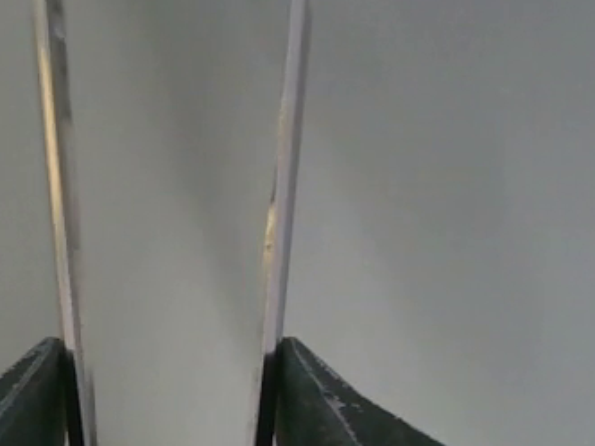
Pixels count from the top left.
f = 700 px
What is the distance between the camera and the spot at (x=149, y=251) in centimeters? Tell me briefly.
=> Seen from the camera, the spot at (x=149, y=251) lies at a depth of 21.5cm.
What is the distance between the camera and the spot at (x=413, y=437) in centimeters? Tell me briefly.
=> Seen from the camera, the spot at (x=413, y=437) lies at a depth of 9.5cm.
What is the distance between the camera and the spot at (x=468, y=94) in centimeters? Tell me briefly.
=> Seen from the camera, the spot at (x=468, y=94) lies at a depth of 20.4cm.
What is the distance between the camera and the spot at (x=147, y=316) in centimeters? Tell me briefly.
=> Seen from the camera, the spot at (x=147, y=316) lies at a depth of 22.2cm.
What is the distance between the camera and the spot at (x=183, y=384) in centimeters? Tell me briefly.
=> Seen from the camera, the spot at (x=183, y=384) lies at a depth of 22.9cm.
What is the distance between the camera and the spot at (x=429, y=412) in centimeters? Tell me briefly.
=> Seen from the camera, the spot at (x=429, y=412) lies at a depth of 23.5cm.
Range to the spot at (x=271, y=323) in centimeters? Tell me briefly.
=> The distance from the camera to the spot at (x=271, y=323) is 22.4cm.
Between the spot at (x=149, y=251) and the spot at (x=413, y=437), how far is it in centimeters? Tell me briefly.
=> The 3D distance between the spot at (x=413, y=437) and the spot at (x=149, y=251) comes to 13.6cm.
